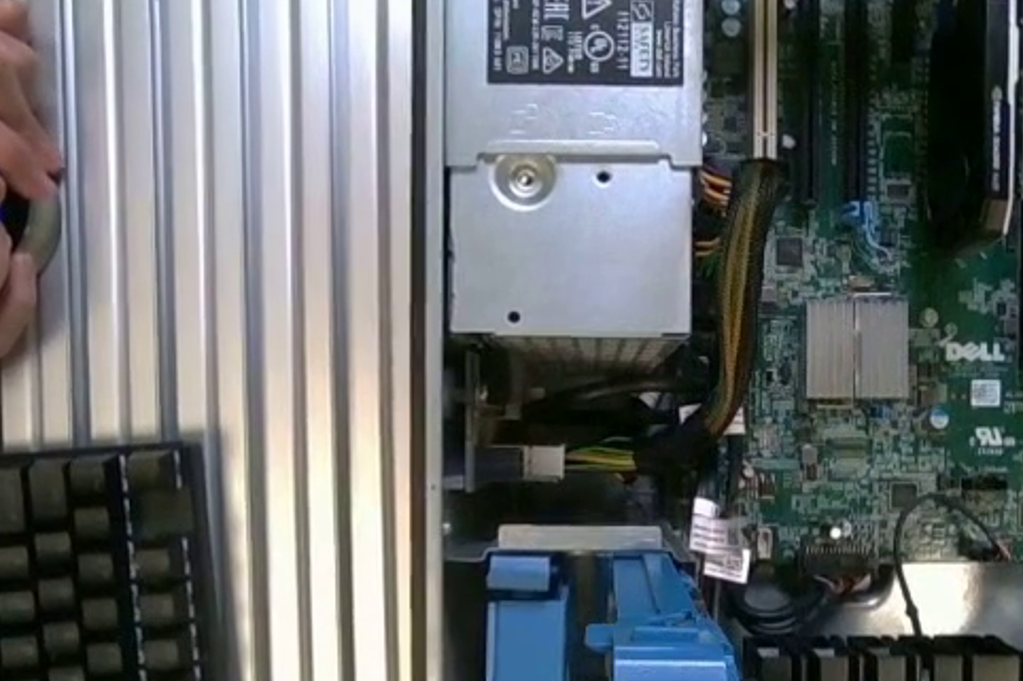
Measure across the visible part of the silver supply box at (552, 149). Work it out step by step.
Actual size ≈ 6.6 cm
Edges: (446, 149), (701, 149)
Size in pixels = 701 - 446 = 255 px
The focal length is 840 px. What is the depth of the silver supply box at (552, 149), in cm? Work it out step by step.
Depth = focal length × actual size / size in pixels = 840 × 6.6 / 255 = 21.7 cm
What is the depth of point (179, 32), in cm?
38.0
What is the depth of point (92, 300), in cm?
38.4
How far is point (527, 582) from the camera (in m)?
0.22
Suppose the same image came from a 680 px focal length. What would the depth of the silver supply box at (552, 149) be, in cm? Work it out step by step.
Depth = focal length × actual size / size in pixels = 680 × 6.6 / 255 = 17.6 cm
